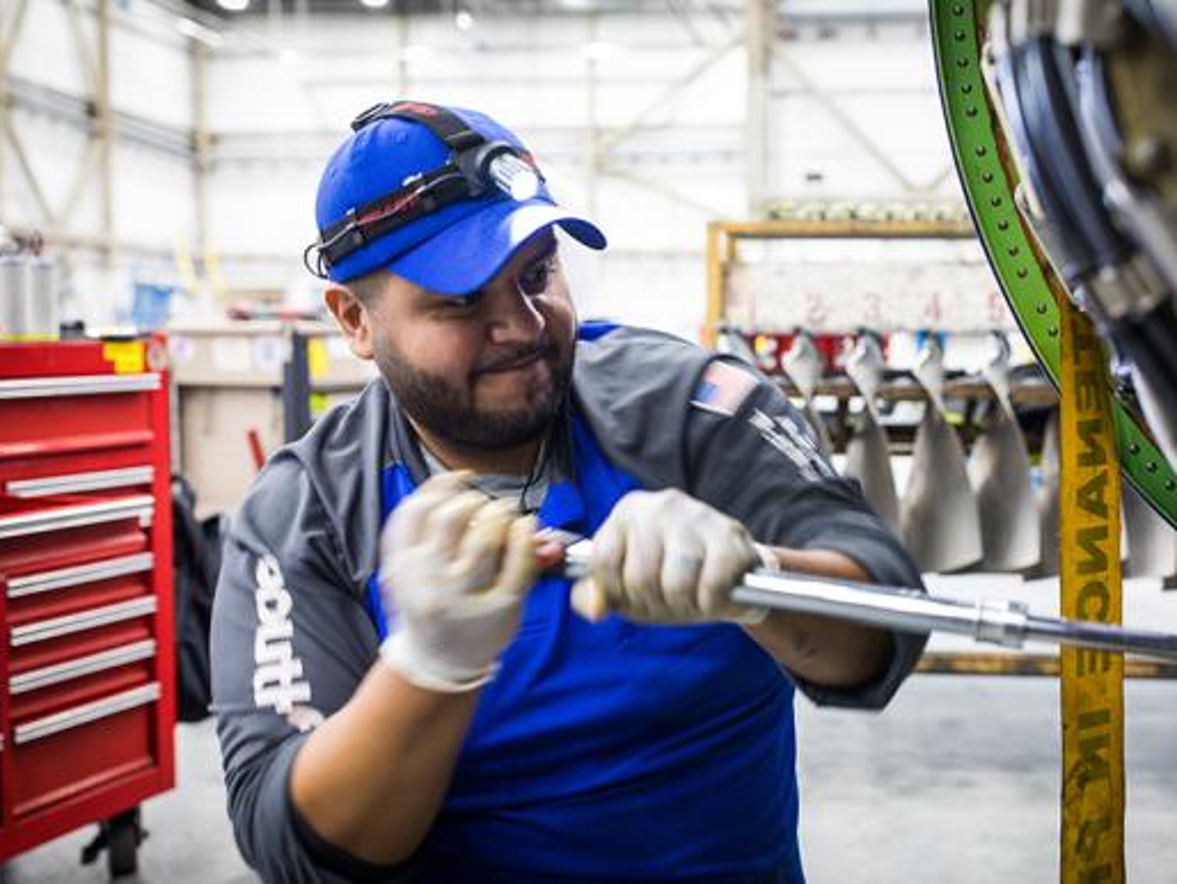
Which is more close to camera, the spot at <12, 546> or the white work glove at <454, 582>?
It's the white work glove at <454, 582>.
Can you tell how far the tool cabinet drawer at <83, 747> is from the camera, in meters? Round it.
Around 2.5 m.
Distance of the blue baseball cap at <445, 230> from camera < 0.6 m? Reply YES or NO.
NO.
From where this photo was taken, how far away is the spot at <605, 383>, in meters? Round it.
Its depth is about 1.6 m.
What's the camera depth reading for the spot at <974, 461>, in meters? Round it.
The depth is 3.2 m.
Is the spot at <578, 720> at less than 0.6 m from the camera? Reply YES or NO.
NO.
